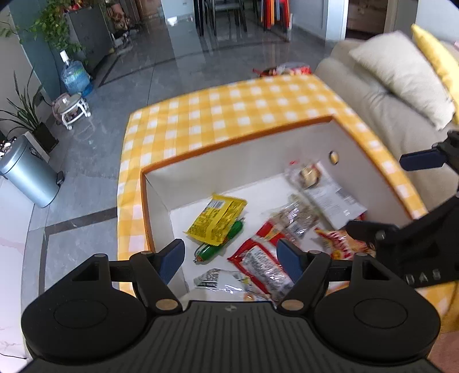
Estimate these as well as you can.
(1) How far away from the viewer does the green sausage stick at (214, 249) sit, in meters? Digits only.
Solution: 0.290
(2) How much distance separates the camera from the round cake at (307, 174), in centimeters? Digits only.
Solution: 31.7
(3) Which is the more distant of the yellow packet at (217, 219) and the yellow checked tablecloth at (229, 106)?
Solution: yellow checked tablecloth
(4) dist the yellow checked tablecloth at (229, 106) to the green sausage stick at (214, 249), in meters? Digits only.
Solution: 0.353
